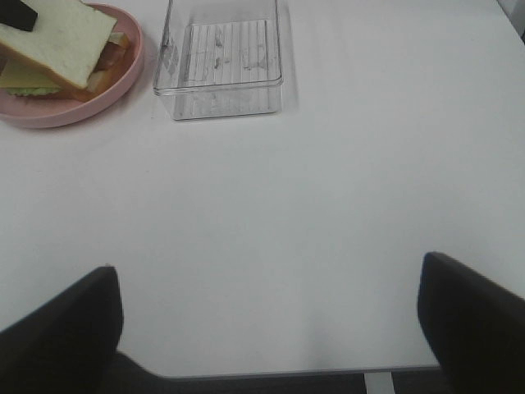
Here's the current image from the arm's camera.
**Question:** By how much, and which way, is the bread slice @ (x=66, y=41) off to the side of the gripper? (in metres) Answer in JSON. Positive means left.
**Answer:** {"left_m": 0.200}

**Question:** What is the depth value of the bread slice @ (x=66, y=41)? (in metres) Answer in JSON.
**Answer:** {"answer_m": 0.438}

